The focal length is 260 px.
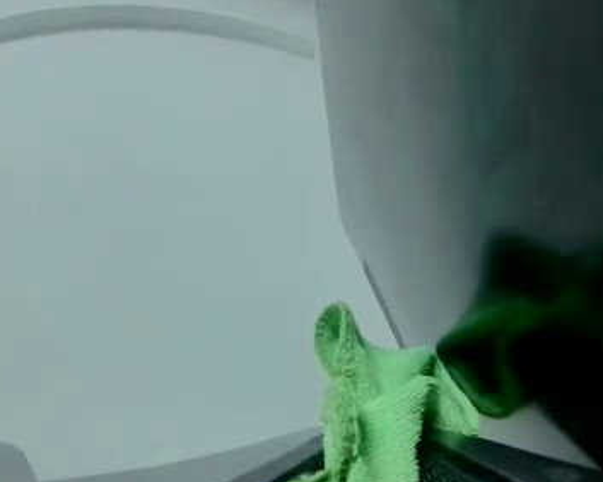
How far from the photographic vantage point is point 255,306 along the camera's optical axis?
0.431 meters

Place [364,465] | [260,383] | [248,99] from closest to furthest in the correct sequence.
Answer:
[364,465] → [260,383] → [248,99]

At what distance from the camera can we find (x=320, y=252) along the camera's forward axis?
1.596 feet

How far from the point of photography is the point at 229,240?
473mm

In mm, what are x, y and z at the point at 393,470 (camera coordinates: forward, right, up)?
(58, 26, -73)

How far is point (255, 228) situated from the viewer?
0.493 meters

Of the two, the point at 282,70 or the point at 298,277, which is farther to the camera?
the point at 282,70

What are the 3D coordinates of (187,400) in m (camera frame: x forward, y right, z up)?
(0.323, -0.175, -0.212)

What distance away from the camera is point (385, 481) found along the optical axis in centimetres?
5.7

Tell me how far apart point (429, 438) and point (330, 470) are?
0.115 feet

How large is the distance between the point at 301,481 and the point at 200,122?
2.134ft

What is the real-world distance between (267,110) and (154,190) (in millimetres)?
301

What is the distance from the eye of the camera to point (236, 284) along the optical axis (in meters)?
0.440

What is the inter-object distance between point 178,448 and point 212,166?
485 mm

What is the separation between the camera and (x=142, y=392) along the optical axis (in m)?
0.308

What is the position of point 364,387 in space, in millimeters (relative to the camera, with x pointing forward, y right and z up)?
(81, 21, -53)

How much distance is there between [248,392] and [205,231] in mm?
275

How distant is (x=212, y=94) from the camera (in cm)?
61.4

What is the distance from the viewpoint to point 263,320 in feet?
1.393

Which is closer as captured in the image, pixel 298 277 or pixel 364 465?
pixel 364 465

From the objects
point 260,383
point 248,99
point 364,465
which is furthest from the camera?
point 248,99

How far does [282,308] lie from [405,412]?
0.386 meters
